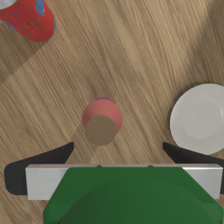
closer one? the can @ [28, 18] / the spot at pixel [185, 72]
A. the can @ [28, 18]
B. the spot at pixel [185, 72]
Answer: A
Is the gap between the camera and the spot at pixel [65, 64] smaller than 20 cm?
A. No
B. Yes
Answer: A
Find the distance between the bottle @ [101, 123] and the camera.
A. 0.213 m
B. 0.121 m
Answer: B
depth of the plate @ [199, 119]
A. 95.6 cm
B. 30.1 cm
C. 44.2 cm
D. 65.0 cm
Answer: B
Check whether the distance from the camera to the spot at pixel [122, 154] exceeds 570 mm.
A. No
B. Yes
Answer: A
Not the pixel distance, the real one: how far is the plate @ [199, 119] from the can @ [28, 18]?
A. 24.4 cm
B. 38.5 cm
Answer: B
